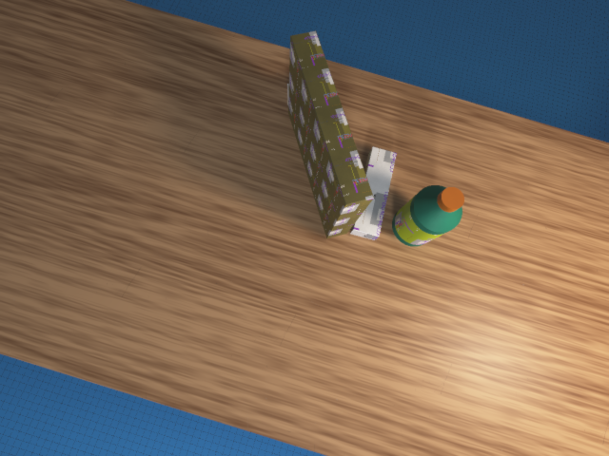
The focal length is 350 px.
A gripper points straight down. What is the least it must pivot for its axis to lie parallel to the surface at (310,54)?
Approximately 90 degrees.
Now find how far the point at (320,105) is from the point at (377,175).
Approximately 0.186 m.
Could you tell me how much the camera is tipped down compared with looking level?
Approximately 75 degrees.
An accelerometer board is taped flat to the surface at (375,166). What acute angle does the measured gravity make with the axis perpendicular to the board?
Approximately 0 degrees.
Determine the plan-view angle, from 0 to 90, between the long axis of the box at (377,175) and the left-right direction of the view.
Approximately 75 degrees.
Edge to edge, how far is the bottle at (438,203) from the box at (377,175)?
Approximately 0.022 m.
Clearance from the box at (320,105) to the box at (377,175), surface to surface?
Approximately 0.005 m.
